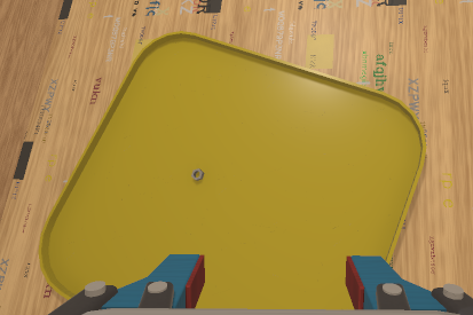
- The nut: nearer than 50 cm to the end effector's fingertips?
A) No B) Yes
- B) Yes
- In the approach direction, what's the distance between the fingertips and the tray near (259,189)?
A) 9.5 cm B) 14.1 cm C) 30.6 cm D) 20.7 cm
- D) 20.7 cm
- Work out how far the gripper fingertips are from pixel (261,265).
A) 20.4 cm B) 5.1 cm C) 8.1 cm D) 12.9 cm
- A) 20.4 cm
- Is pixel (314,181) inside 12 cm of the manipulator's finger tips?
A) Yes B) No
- B) No
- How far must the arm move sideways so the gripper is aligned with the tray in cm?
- left: 1.6 cm
